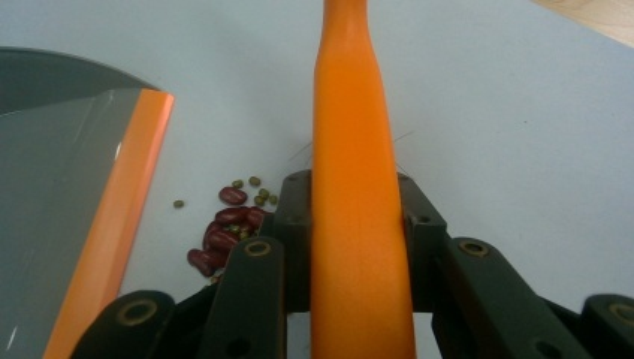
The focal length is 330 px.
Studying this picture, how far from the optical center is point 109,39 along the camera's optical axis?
0.205m

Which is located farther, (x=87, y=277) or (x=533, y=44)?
(x=533, y=44)

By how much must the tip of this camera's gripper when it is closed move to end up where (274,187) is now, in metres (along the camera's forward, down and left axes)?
(0.045, -0.002, 0.029)

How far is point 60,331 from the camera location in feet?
0.413

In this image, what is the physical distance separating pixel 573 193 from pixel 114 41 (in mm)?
275

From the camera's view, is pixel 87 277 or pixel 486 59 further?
pixel 486 59

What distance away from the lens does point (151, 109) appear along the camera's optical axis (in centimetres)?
17.2

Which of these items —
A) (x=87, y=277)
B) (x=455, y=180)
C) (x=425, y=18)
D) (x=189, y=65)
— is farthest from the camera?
(x=425, y=18)

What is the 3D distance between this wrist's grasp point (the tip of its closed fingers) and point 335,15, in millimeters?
70

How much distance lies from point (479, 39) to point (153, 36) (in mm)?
208

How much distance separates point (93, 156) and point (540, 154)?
0.231 metres

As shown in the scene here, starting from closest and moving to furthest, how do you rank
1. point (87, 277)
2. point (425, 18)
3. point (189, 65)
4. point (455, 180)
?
point (87, 277) → point (455, 180) → point (189, 65) → point (425, 18)

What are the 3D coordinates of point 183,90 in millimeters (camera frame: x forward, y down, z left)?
(186, -51, 77)

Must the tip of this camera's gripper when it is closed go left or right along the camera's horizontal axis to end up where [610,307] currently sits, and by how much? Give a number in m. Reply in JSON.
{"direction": "right", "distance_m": 0.042}

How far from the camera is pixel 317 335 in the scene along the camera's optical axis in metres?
0.068

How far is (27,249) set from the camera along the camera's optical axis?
14.4 centimetres

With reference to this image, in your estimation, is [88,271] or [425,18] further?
[425,18]

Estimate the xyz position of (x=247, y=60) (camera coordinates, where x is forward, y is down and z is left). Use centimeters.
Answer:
(19.7, -7.2, 4.2)

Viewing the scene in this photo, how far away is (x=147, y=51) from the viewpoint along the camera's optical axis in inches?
7.88

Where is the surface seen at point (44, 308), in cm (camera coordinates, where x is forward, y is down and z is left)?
(13.3, 5.4, 11.2)

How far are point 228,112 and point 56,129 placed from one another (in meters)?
0.092

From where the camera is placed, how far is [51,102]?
181mm

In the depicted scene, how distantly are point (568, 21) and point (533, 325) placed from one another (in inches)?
9.74

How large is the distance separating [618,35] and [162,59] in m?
0.319

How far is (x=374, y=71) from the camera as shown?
0.358 ft

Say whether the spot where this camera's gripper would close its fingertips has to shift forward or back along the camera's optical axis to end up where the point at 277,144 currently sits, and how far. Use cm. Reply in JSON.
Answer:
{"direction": "forward", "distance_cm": 5.7}

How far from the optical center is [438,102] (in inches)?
7.20
